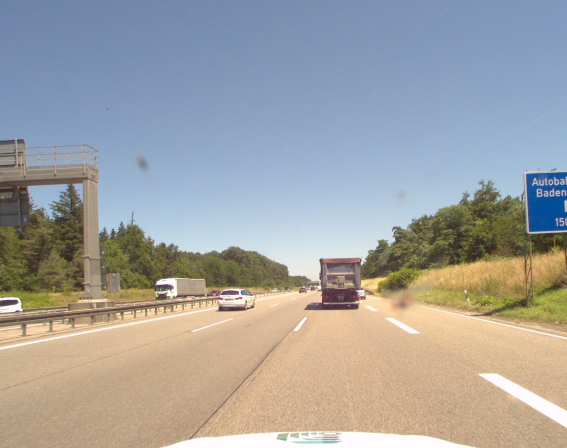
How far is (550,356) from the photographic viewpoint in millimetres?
7680

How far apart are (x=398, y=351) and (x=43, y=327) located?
636 inches

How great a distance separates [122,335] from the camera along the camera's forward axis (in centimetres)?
1338

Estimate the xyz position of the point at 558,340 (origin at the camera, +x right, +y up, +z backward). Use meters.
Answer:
(7.13, -2.96, -9.65)

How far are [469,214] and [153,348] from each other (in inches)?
2667

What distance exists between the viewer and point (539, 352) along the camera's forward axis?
26.9ft

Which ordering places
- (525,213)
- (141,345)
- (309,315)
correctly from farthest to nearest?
(309,315)
(525,213)
(141,345)

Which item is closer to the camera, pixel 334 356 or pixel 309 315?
pixel 334 356

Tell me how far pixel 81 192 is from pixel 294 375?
17.8 m

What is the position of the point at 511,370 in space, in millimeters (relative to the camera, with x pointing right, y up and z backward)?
(3974, -2509, -6474)

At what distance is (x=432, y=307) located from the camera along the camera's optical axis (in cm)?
2551

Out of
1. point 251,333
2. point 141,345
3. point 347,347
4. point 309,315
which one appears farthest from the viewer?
point 309,315

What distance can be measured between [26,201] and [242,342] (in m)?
17.3

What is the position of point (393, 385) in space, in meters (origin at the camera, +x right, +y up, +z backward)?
(1.68, -2.42, -5.71)

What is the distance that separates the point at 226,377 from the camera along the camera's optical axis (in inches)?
263

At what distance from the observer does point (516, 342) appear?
377 inches

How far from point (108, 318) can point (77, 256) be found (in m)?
65.3

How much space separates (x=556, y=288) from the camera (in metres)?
18.1

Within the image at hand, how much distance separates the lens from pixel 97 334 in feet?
46.4

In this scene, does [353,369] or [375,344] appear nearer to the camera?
[353,369]

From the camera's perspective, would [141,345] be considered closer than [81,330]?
Yes

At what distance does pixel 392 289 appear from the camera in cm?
5082

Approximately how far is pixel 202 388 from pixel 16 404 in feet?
8.19
